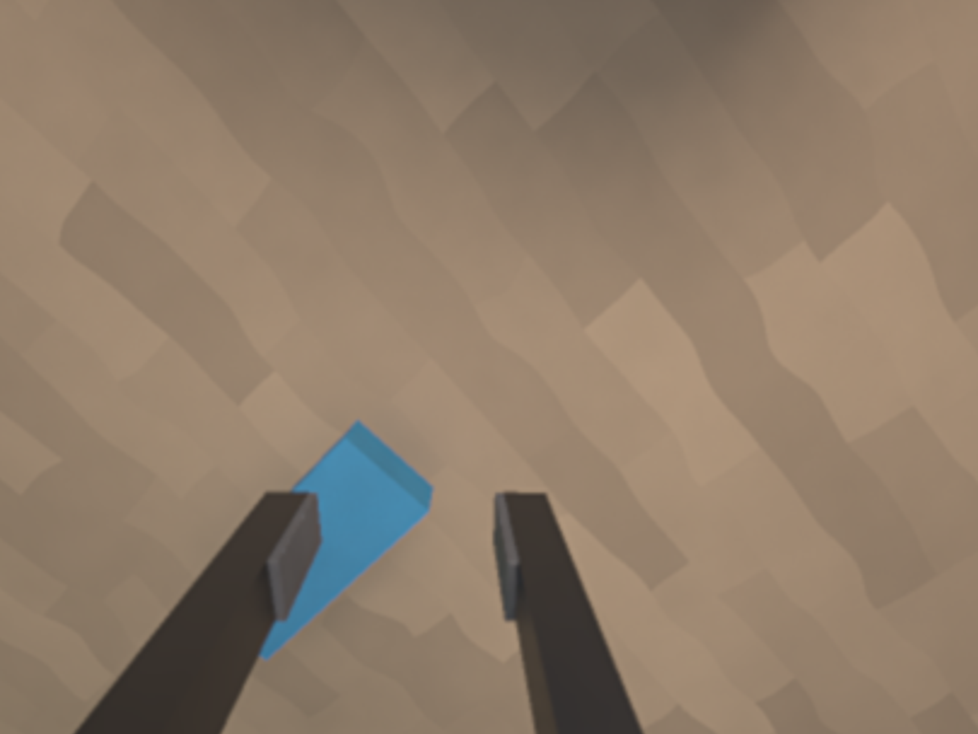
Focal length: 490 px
| distance, fingertips to the block | 5 centimetres |
| pixel <457, 546> from fingertips, gripper axes | right by 1 centimetre, then down by 5 centimetres, then forward by 6 centimetres |
